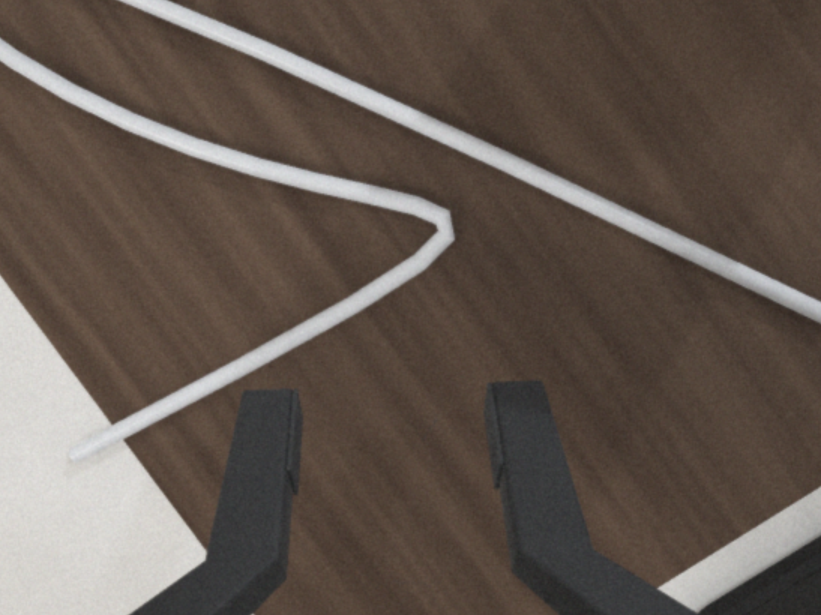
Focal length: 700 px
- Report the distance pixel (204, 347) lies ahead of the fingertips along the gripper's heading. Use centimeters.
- 3.7 centimeters
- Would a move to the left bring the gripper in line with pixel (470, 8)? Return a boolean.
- false
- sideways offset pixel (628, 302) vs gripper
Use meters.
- 0.056 meters to the right
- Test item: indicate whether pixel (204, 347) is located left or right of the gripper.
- left
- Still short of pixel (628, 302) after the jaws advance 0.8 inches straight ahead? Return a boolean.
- true
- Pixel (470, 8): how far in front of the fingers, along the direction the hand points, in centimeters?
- 8.4 centimeters
